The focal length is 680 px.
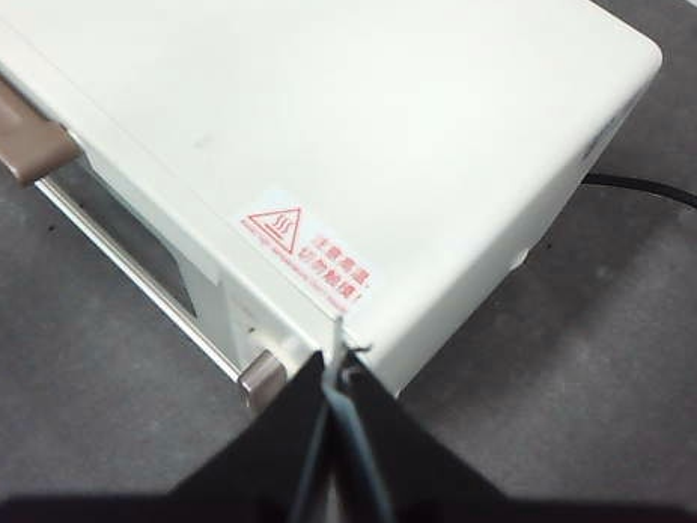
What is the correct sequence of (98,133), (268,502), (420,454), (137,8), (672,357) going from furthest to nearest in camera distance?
(672,357)
(137,8)
(98,133)
(420,454)
(268,502)

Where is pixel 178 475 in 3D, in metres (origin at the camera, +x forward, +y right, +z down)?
(0.390, -0.097, 0.122)

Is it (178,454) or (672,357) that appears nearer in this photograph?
(178,454)

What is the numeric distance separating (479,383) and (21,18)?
1.039 ft

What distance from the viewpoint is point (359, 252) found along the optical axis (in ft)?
0.77

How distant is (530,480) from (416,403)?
7.8 centimetres

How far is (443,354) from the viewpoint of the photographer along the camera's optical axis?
0.43m

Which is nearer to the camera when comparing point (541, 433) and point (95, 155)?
point (95, 155)

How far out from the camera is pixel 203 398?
40.9 cm

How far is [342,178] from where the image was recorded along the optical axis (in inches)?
9.64

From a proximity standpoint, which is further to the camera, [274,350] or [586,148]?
[586,148]

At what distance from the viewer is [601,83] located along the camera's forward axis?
274mm

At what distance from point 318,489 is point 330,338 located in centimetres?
11.6

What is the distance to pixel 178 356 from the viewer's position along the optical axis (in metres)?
0.42

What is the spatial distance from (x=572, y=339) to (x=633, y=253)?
8.2cm

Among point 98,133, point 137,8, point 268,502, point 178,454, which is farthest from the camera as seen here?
point 178,454

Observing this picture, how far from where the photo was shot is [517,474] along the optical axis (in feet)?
1.33

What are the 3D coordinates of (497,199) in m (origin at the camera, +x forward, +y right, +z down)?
(0.247, 0.054, -0.023)

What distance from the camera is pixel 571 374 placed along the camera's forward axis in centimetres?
43.5

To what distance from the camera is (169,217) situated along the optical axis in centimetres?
23.9

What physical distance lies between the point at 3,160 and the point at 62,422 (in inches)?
7.75

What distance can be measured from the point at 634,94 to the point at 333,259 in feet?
0.49

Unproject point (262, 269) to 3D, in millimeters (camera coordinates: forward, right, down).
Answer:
(228, -29, 3)
